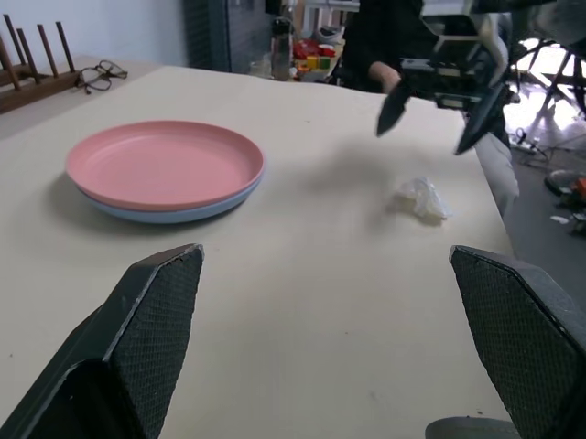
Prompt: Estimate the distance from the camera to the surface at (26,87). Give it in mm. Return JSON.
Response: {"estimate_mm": 548}

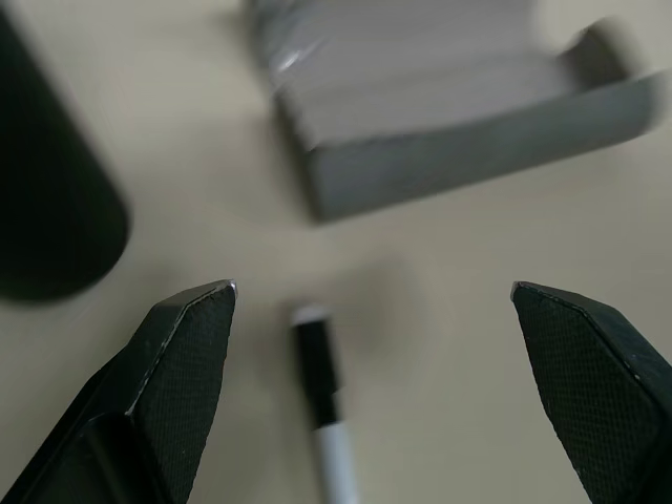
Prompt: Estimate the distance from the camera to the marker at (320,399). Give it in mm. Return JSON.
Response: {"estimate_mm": 126}

